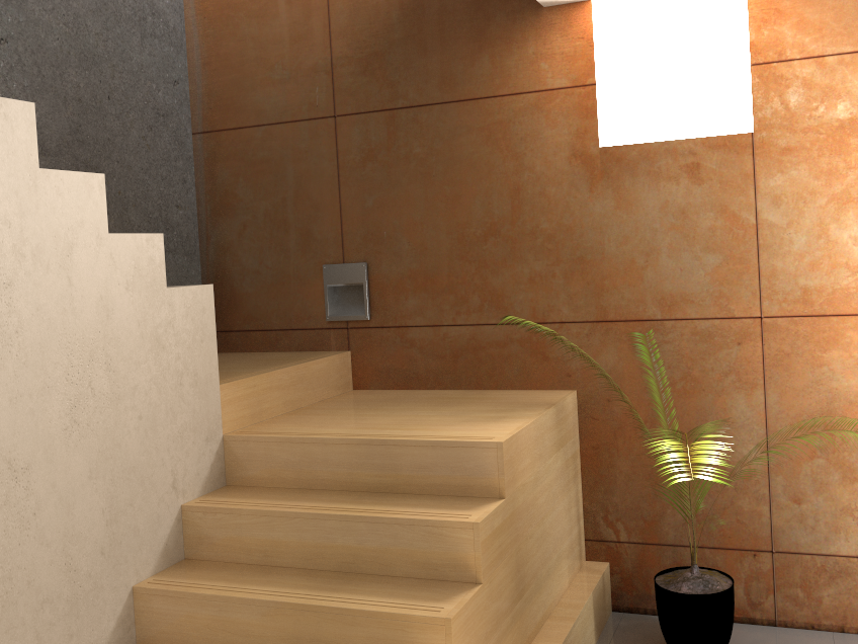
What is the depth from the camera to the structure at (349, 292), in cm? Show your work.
Edge pixels: (346, 263), (346, 321)
Physical size across the line of sight ≈ 26.6 cm
Apparent size = 321 − 263 = 58 px
Focal length ≈ 900 px
Distance from the camera = focal length × physical size ÷ apparent size = 900 × 26.6 ÷ 58 = 412.8 cm
